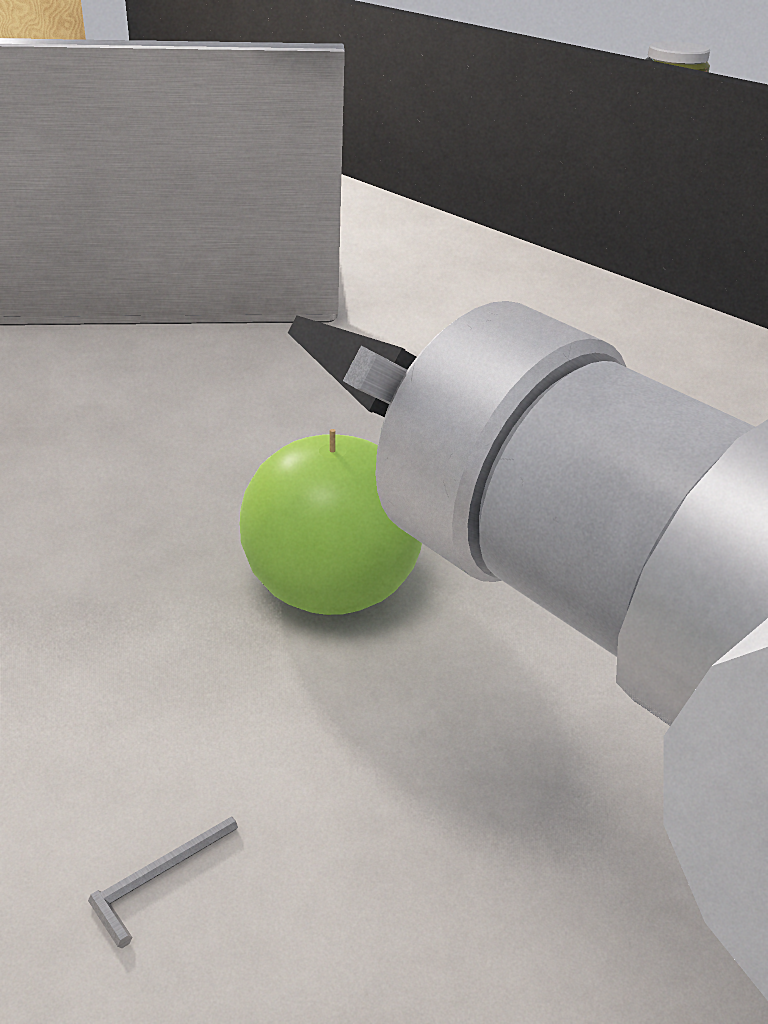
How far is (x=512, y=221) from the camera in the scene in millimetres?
1003

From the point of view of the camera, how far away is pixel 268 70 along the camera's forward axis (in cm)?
58.4

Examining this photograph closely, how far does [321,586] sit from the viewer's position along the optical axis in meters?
0.427

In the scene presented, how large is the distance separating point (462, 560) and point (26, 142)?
483 mm

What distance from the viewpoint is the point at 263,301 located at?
71.3 centimetres

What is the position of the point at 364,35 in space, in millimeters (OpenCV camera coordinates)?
(-20, -496, 1059)

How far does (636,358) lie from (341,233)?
31.5 cm

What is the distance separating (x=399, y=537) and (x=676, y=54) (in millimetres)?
1128

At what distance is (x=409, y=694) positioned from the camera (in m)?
0.426

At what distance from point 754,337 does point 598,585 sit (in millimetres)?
578

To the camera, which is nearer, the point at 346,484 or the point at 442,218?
the point at 346,484

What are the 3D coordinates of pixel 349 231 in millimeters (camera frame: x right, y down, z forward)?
(-30, -246, 893)

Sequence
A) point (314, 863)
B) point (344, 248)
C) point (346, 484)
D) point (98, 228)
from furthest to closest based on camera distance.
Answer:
point (344, 248) → point (98, 228) → point (346, 484) → point (314, 863)

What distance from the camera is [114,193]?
0.638m

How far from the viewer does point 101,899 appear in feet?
1.104

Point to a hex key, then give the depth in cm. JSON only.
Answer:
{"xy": [148, 874], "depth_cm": 34.6}

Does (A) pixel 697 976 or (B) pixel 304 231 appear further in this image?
(B) pixel 304 231

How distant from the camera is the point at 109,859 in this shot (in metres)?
0.355
